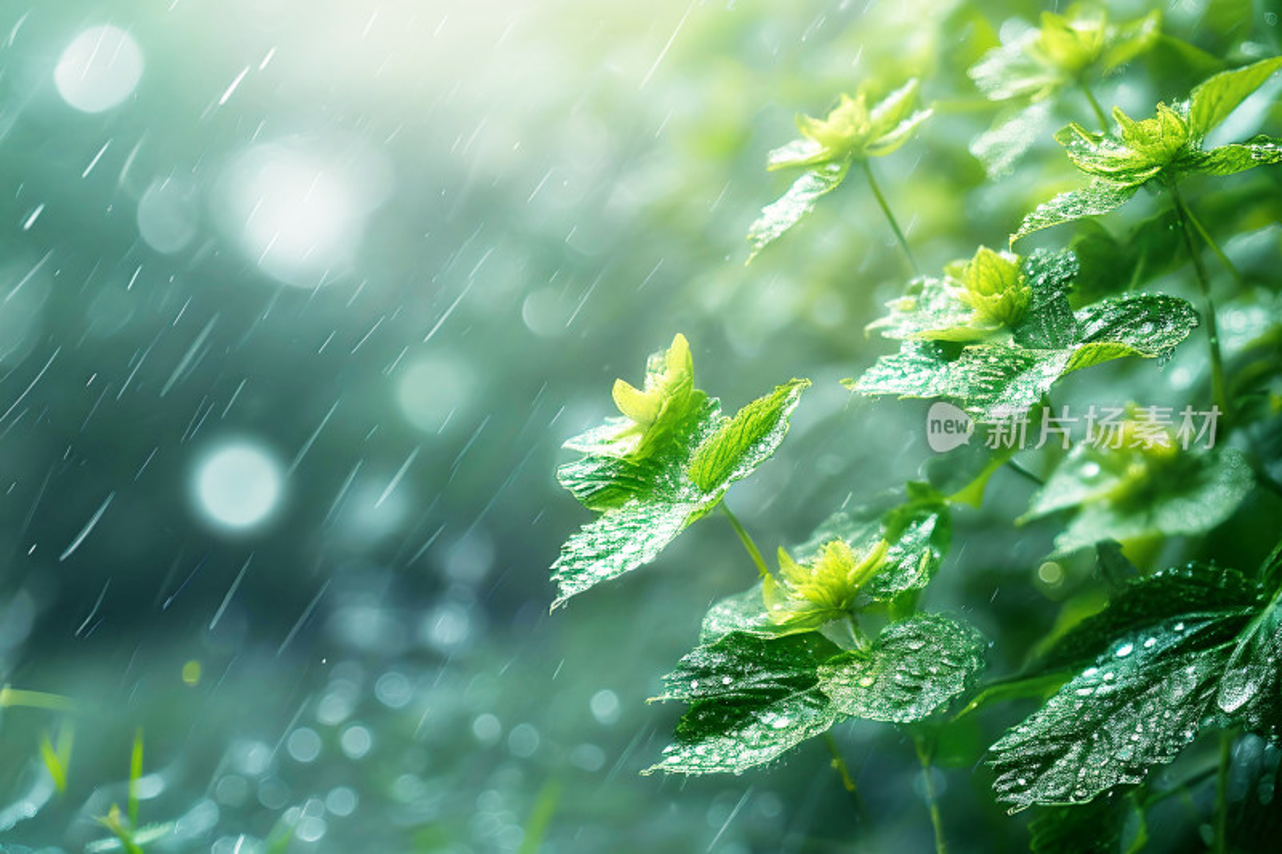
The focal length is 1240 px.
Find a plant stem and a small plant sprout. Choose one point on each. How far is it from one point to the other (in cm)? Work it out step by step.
Plant stem: pixel (1207, 305), depth: about 29.2 cm
Small plant sprout: pixel (838, 156), depth: about 31.8 cm
Difference across the image: about 9.2 cm
Depth difference = 31.8 - 29.2 = 2.6 cm
Straight-line distance = sqrt(difference across the image^2 + depth difference^2) = sqrt(9.2^2 + 2.6^2) = 9.6 cm
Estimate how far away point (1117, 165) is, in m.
0.259
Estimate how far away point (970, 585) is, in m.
0.391
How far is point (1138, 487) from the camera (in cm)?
30.7
